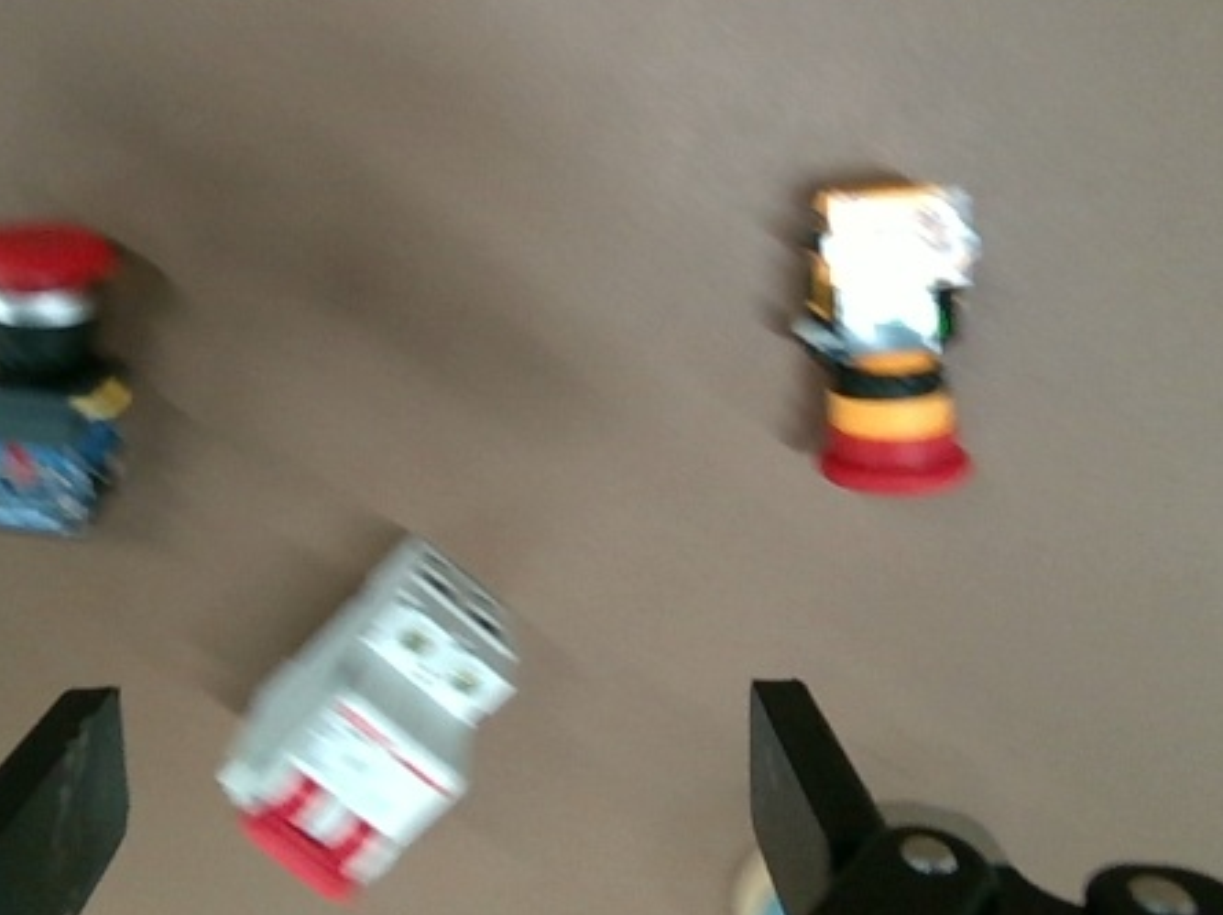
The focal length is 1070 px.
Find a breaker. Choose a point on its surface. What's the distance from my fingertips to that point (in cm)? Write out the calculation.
Where the fingertips would meet: pixel (436, 701), depth ≈ 16.4 cm
Breaker: pixel (350, 751), depth ≈ 25.4 cm
Ahead = object depth - fingertip depth = 25.4 - 16.4 = 9.0 cm
Right of the fingertips ≈ -2.7 cm
Down from the fingertips ≈ 4.5 cm
Total distance = sqrt(ahead^2 + right^2 + down^2) = sqrt(9.0^2 + (-2.7)^2 + 4.5^2) = 10.4 cm
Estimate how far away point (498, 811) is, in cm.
32.9
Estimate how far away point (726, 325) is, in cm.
29.1
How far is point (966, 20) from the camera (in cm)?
27.1
